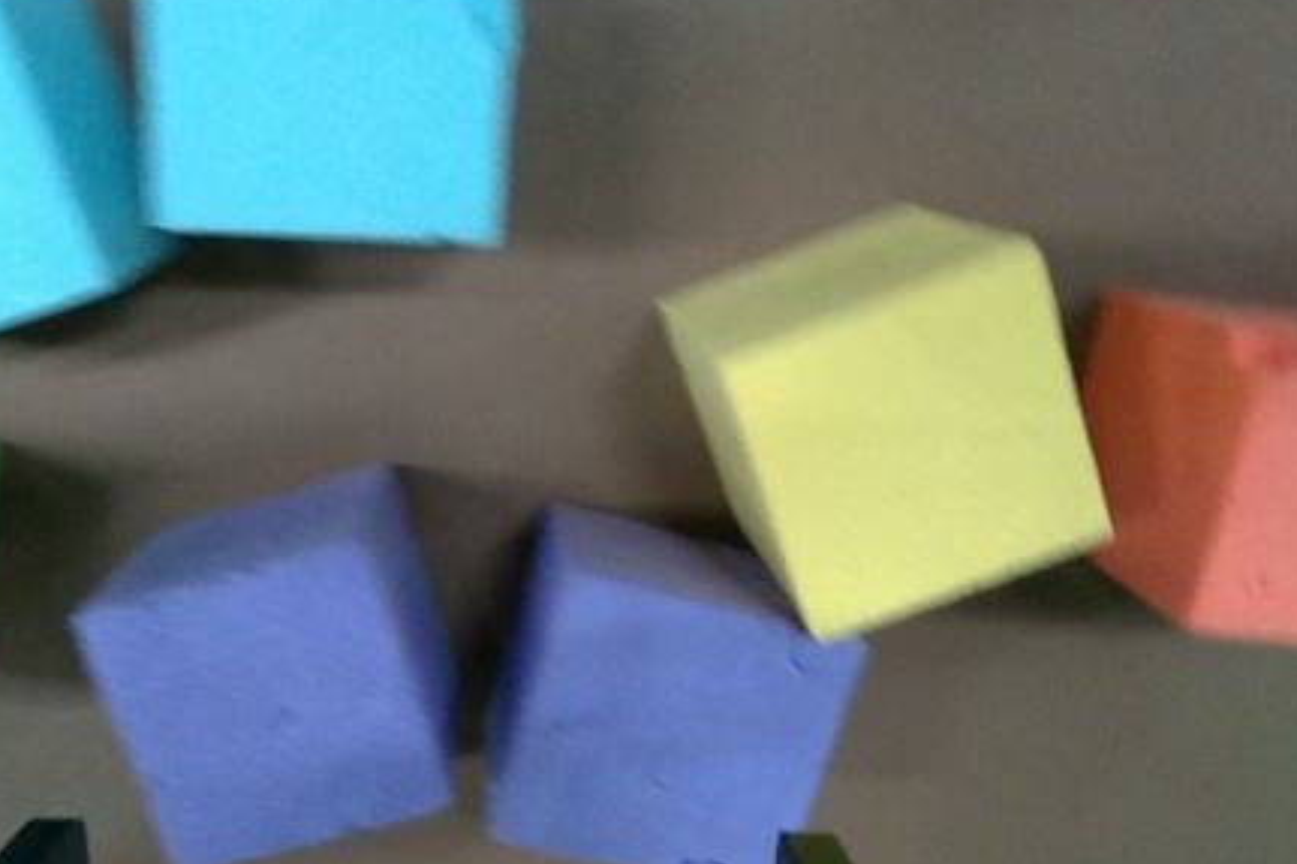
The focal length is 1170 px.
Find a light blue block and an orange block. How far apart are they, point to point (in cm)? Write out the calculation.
Light blue block: pixel (326, 7), depth: about 19.1 cm
Orange block: pixel (1274, 450), depth: about 21.8 cm
Offset in the image plane: about 18.9 cm
Depth offset = 21.8 - 19.1 = 2.7 cm
Total distance = sqrt(offset in the image plane^2 + depth offset^2) = sqrt(18.9^2 + 2.7^2) = 19.1 cm
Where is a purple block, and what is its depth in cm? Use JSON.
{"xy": [266, 648], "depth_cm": 22.3}
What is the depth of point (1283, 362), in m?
0.217
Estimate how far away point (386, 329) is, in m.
0.267
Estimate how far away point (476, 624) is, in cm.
28.7
